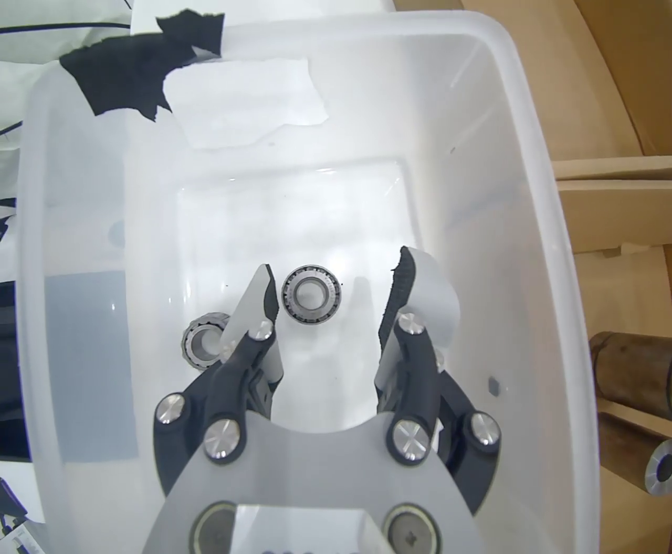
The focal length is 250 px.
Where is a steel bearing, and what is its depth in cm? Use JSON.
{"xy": [312, 295], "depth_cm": 17.1}
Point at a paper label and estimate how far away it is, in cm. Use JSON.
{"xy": [245, 100], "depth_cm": 11.4}
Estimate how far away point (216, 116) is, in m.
0.12
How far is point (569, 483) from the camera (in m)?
0.09
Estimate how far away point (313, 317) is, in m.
0.17
